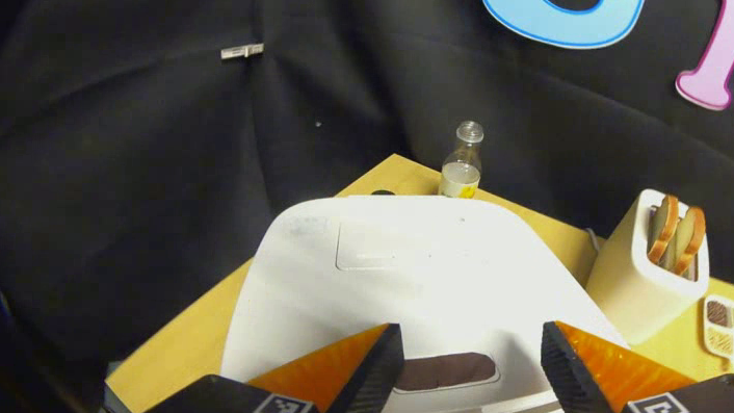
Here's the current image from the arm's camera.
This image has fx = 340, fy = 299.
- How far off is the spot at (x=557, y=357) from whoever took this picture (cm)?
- approx. 11.0 cm
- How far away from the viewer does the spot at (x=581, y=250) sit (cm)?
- approx. 50.3 cm
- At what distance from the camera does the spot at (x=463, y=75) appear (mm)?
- approx. 556 mm
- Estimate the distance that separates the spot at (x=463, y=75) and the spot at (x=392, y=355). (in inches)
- approx. 22.5 in
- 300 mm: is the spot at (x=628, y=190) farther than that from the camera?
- yep
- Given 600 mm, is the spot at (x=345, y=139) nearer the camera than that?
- nope
